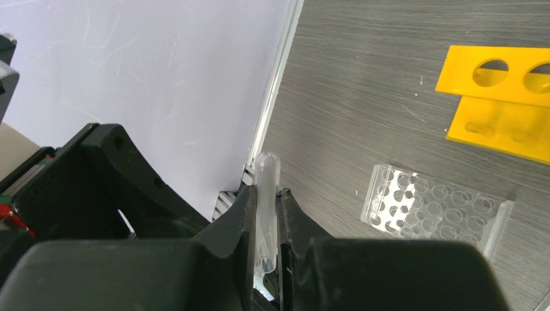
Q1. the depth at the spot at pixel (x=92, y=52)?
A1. Around 399 mm.

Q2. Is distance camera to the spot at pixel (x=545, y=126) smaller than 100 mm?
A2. No.

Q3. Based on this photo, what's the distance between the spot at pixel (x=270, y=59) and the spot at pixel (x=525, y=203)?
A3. Around 471 mm.

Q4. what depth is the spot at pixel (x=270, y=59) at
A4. Around 581 mm.

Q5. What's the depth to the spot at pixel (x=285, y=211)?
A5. Around 105 mm.

